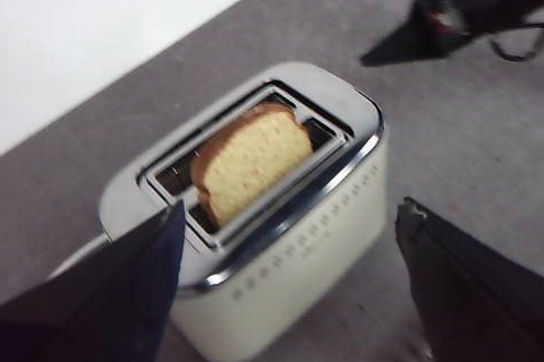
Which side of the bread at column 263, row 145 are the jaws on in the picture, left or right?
right
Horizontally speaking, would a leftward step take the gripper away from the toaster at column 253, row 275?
no
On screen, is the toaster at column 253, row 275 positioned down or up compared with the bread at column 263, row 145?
down
